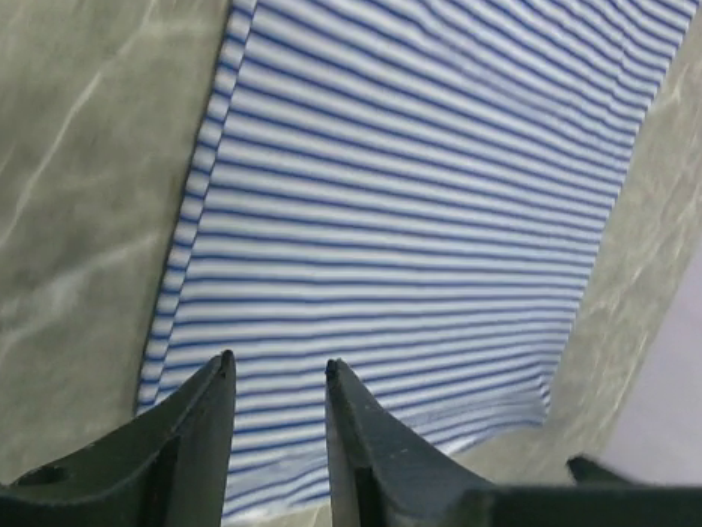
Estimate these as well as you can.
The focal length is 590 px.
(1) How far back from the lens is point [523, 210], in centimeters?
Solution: 40.8 centimeters
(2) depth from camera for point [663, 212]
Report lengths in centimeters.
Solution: 60.4 centimeters
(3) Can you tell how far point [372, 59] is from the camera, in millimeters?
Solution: 269 millimeters
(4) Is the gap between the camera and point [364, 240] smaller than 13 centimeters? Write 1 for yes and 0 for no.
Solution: 0
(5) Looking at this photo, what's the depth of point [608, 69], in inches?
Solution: 16.8 inches
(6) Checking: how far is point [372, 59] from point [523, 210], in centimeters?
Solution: 18.3 centimeters
